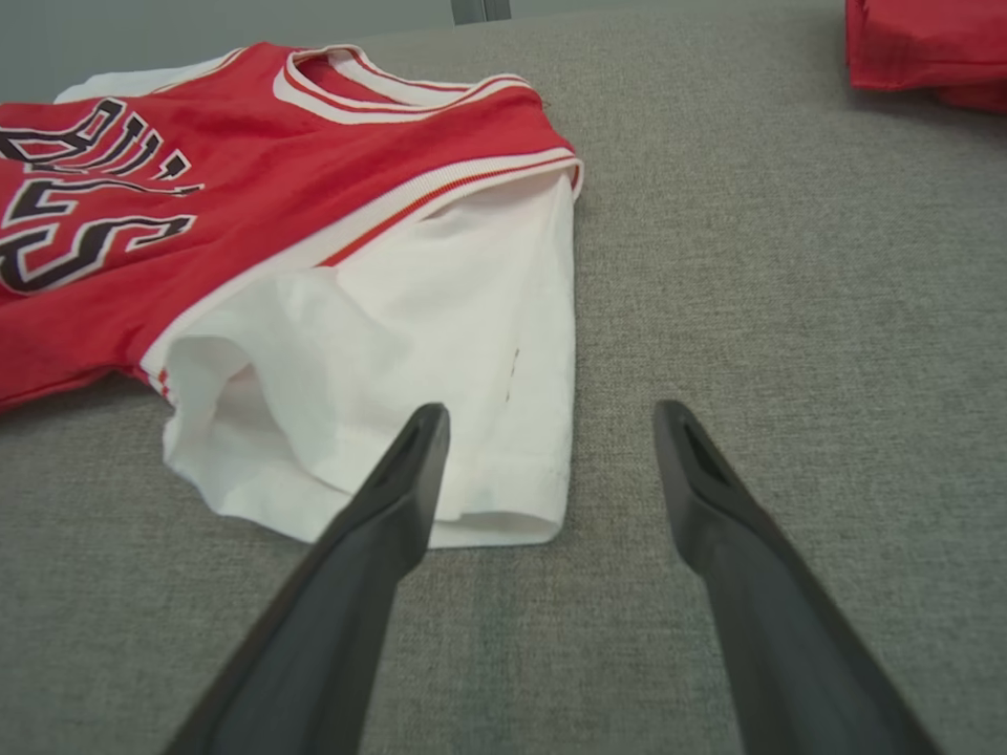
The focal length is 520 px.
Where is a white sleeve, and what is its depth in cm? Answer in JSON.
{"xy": [305, 365], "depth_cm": 14.0}
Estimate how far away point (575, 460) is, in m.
0.138
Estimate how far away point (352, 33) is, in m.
0.617
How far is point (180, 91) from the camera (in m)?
0.276
